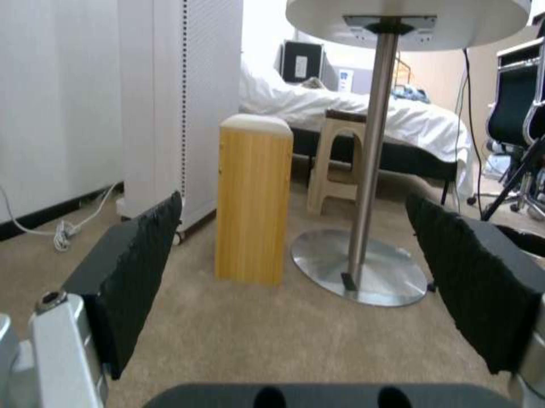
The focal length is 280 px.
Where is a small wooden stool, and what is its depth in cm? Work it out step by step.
Position in the image: (256, 143)
Edges: (218, 196), (287, 201)
Span in the image = sqrt((287 - 218)^2 + (201 - 196)^2) = 69 px
Physical span: about 22.8 cm
Distance = focal length * physical span / span in the image = 280 * 22.8 / 69 = 92.5 cm
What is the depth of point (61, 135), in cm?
115.5
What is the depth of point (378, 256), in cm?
121.6
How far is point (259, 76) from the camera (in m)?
2.10
